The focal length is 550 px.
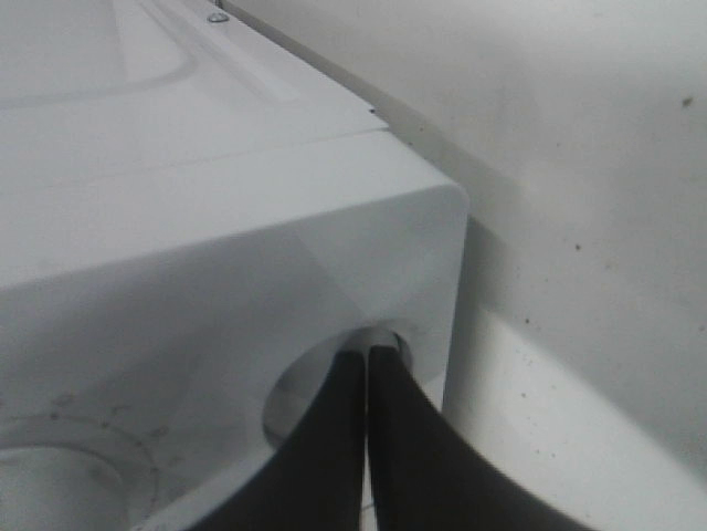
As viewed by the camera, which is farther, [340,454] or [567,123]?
[567,123]

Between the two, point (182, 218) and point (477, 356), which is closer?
point (182, 218)

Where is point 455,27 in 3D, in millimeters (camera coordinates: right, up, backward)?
(26, 55, -141)

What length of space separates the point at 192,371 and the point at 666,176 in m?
0.088

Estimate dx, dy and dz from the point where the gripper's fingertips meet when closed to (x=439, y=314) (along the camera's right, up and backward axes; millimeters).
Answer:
(18, 16, 0)

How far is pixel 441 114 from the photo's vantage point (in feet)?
0.496

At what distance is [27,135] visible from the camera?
11.6 centimetres

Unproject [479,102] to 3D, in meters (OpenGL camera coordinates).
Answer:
(0.031, 0.035, -0.136)

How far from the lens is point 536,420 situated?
13.6 centimetres

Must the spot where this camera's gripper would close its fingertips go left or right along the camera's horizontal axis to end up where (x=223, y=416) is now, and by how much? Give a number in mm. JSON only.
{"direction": "left", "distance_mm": 24}

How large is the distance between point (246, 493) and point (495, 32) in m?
0.110

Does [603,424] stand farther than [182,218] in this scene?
Yes

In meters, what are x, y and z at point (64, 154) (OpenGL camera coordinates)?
(-0.057, 0.018, -0.111)

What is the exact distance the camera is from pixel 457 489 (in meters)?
0.070

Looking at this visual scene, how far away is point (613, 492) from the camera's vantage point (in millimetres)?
117

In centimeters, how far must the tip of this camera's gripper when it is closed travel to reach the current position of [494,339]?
4.4

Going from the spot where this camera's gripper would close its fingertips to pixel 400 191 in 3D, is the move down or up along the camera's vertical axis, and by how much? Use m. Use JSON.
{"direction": "up", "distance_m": 0.042}

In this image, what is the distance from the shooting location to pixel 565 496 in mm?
130

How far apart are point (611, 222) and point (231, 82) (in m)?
0.107

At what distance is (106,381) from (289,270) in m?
0.034

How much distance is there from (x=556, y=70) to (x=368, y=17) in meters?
0.085

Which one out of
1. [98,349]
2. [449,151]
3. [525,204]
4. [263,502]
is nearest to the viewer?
[263,502]

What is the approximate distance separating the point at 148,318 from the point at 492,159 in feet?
0.288

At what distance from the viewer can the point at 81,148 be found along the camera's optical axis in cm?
11.3

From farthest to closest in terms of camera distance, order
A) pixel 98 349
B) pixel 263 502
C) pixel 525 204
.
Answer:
pixel 525 204 > pixel 98 349 > pixel 263 502

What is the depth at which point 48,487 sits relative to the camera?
8.4 cm

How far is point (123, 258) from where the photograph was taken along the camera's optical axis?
0.275 feet
